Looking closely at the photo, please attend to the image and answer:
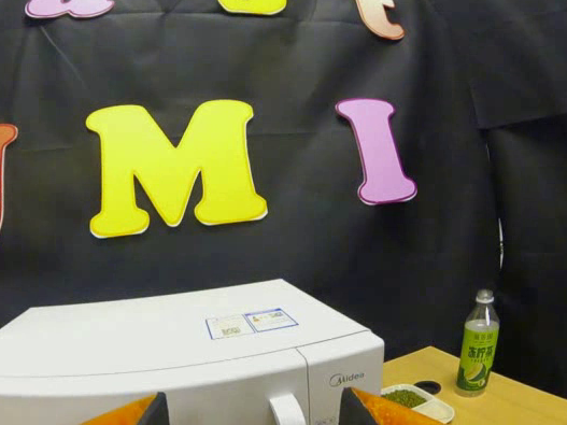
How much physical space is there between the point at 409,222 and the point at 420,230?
1.69 inches

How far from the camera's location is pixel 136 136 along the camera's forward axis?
591mm

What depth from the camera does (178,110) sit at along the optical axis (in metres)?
0.630

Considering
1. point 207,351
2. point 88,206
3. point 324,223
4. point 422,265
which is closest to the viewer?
point 207,351

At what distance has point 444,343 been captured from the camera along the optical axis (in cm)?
78.9

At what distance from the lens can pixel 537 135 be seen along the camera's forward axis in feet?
2.424

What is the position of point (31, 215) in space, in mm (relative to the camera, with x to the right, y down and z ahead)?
(-448, -7, 498)

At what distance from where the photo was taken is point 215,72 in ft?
2.181

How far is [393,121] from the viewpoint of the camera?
801mm

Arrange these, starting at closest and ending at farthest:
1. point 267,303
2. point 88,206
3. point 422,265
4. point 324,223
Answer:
point 267,303, point 88,206, point 324,223, point 422,265

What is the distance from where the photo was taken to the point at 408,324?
771mm

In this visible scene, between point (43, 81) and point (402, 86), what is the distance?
2.785 feet

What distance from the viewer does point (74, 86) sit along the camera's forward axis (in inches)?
21.57

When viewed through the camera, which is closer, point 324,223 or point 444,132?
point 324,223

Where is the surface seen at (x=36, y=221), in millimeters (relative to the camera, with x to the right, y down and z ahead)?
(-440, 4, 500)

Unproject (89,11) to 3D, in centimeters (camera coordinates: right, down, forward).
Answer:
(-41.5, -53.7, 55.7)

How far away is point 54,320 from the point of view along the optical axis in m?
0.331

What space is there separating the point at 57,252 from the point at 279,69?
627 millimetres

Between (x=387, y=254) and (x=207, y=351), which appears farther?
(x=387, y=254)

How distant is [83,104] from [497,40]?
114.1cm

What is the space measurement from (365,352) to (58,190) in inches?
22.61

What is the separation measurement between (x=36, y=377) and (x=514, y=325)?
1.086m

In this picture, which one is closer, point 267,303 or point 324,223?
point 267,303
